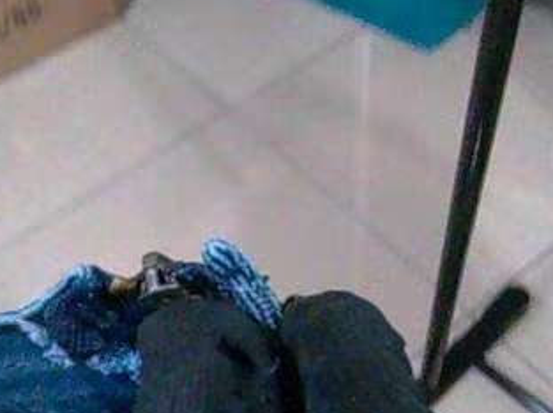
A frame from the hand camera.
Distance of the spot at pixel (341, 80) from the lens?

133 cm

How far is it from the spot at pixel (356, 117) over to the spot at pixel (295, 202)?

21 cm

Tell me the distance between the spot at pixel (149, 325) and the spot at pixel (48, 7).

151 cm

